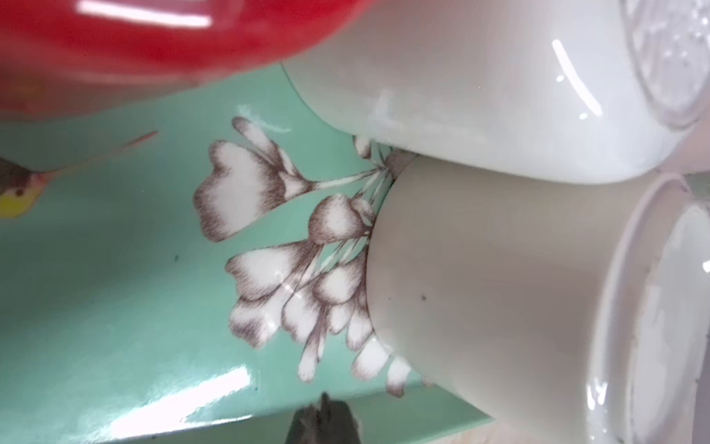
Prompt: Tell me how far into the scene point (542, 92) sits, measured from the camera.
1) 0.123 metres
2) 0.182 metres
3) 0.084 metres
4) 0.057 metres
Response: 3

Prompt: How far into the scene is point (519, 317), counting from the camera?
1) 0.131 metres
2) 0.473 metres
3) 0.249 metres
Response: 1

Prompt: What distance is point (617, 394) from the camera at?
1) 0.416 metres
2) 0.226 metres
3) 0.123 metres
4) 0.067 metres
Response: 3

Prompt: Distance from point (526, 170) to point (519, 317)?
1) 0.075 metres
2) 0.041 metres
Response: 2

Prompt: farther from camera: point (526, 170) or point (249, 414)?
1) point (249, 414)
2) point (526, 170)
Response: 1

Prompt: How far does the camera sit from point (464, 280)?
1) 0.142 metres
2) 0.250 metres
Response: 1

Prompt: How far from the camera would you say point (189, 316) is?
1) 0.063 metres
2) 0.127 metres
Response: 2

